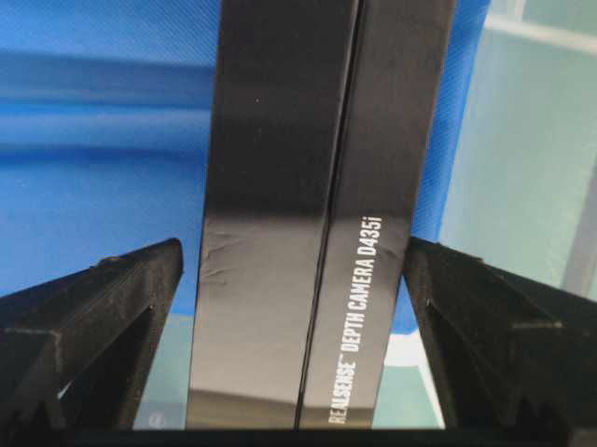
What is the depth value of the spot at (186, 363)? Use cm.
It's roughly 30.1 cm from the lens.
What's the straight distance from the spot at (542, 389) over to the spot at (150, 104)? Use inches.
Estimated: 7.4 in.
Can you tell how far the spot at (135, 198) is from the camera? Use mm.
About 245 mm from the camera.
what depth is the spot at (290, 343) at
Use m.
It's 0.160 m away.
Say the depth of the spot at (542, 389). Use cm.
The spot at (542, 389) sits about 8.4 cm away.
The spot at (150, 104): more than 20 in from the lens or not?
no
